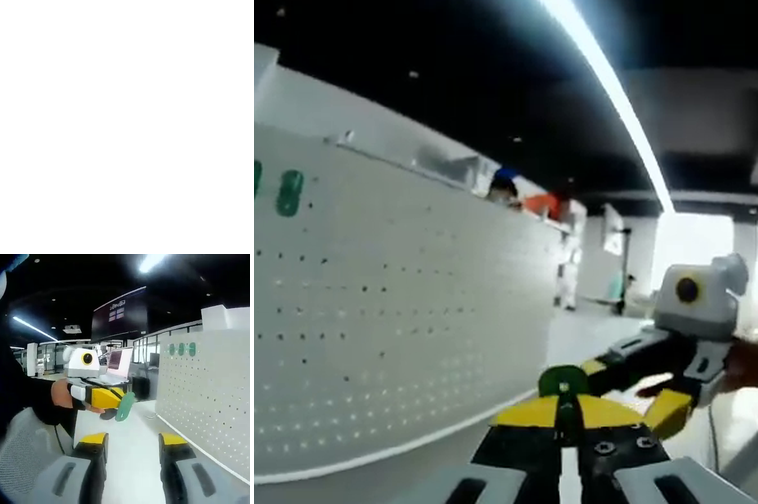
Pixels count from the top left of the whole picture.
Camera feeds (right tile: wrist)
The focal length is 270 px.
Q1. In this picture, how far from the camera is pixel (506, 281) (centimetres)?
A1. 46.8 cm.

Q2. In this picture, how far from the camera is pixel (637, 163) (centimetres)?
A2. 360.3 cm.

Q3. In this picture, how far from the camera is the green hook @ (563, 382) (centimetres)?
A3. 11.3 cm.

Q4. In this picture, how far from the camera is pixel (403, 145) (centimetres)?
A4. 258.7 cm.

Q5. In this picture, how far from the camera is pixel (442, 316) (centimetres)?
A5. 36.5 cm.

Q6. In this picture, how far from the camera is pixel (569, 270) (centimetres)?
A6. 474.5 cm.

